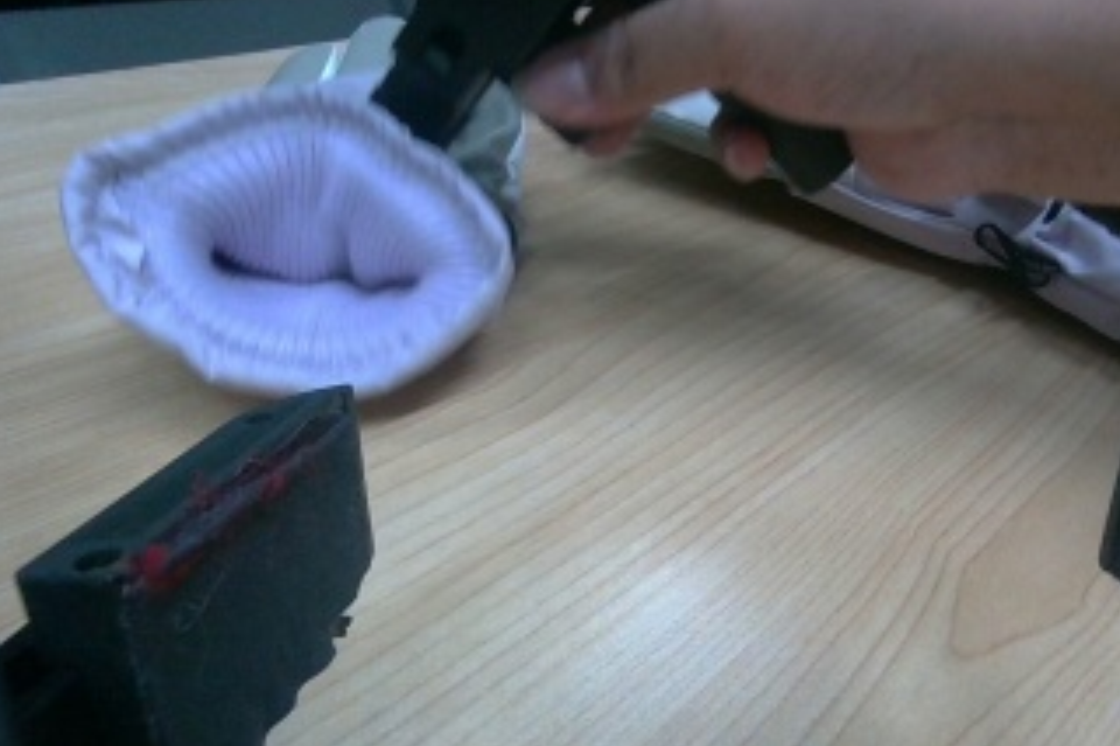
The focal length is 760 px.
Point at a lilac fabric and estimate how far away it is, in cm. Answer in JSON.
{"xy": [292, 243], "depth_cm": 19.6}
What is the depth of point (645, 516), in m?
0.172
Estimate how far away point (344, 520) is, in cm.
8.3
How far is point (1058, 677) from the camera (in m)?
0.145
